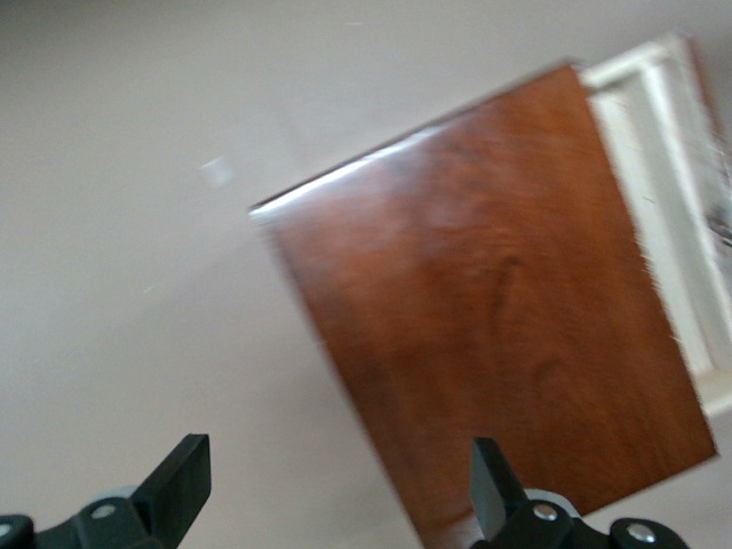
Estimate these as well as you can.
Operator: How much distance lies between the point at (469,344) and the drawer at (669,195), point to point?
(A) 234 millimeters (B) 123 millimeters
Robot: A
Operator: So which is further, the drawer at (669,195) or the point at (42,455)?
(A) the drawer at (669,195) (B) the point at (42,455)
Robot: B
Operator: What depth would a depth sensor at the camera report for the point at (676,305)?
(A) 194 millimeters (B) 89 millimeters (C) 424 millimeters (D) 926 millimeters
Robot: C
